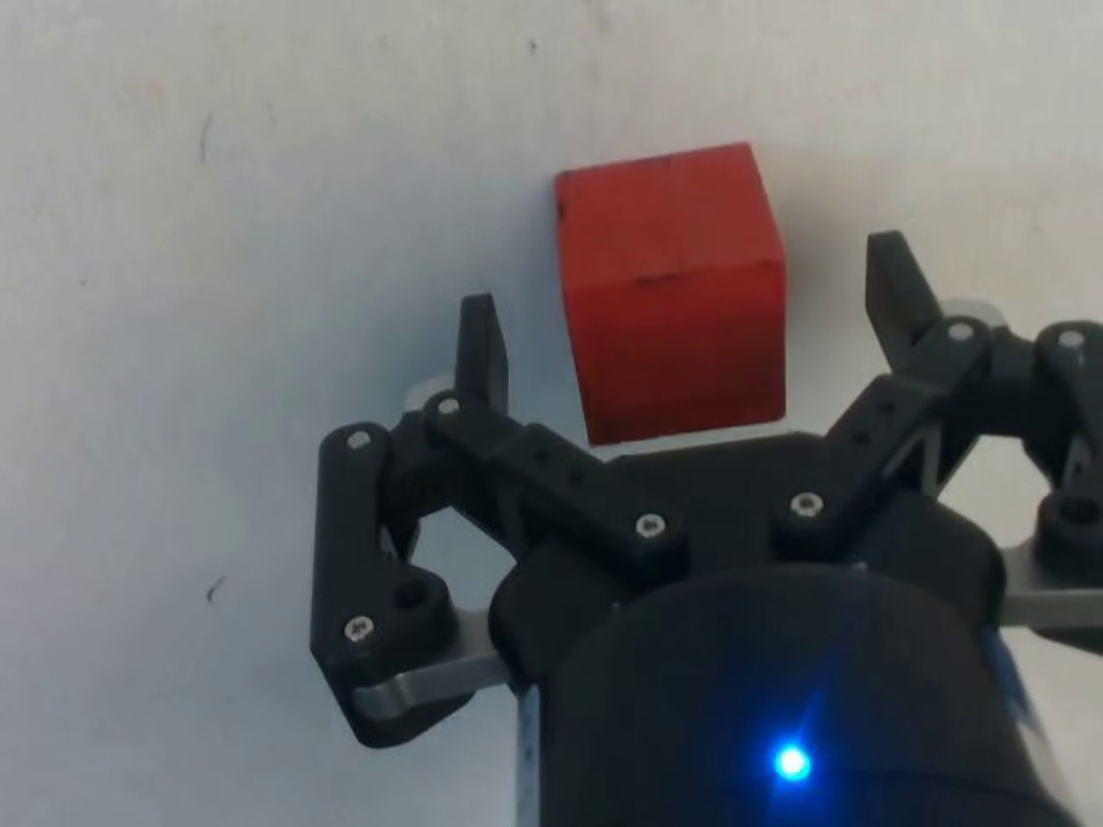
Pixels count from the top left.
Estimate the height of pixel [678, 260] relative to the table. 4.5cm
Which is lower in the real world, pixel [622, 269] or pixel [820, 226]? pixel [820, 226]
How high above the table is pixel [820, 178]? 0.0cm
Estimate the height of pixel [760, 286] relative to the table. 5.0cm
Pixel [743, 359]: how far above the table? 5.1cm
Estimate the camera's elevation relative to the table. 23.7cm
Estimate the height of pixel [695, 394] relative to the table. 5.1cm
